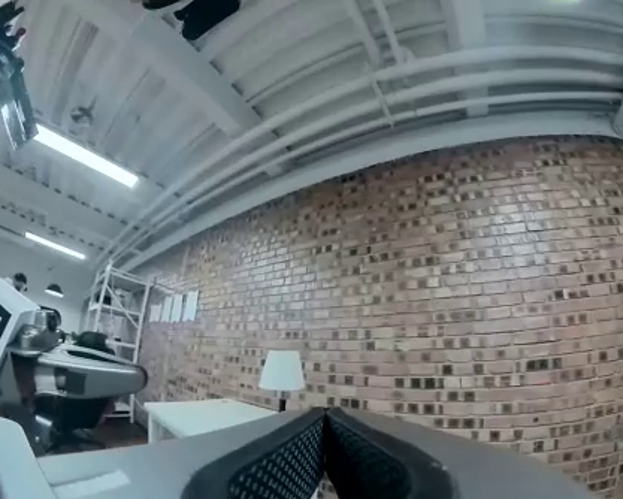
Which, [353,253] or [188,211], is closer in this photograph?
[353,253]

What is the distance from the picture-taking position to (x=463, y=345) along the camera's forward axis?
0.81 m

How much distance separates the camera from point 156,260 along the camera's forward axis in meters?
3.02

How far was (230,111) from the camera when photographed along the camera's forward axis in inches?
65.04

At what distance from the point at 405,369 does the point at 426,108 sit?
1.52 m

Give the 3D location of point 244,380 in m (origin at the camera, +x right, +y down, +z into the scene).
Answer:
(-0.472, 0.861, 1.328)

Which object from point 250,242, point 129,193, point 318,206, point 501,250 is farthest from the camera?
point 129,193

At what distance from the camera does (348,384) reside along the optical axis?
0.99m

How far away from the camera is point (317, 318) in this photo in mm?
1252

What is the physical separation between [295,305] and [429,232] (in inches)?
35.27

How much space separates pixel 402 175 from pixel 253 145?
4.454ft

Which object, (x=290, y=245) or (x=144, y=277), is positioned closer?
(x=290, y=245)

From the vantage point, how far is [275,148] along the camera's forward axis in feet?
5.44

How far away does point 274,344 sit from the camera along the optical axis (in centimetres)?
133.2

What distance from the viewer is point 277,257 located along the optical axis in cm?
164.3

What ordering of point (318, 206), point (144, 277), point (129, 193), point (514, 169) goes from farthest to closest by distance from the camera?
point (144, 277)
point (129, 193)
point (318, 206)
point (514, 169)

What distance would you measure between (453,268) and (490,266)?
18.3 centimetres

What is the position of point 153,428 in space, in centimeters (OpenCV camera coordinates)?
(-88.0, 89.1, 83.4)

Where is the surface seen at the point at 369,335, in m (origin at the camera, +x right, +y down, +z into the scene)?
(0.295, 0.428, 1.056)

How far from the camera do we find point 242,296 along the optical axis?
166.4 centimetres

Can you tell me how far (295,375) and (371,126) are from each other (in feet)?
5.10

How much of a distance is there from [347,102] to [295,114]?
457mm

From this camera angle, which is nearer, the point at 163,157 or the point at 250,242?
the point at 250,242
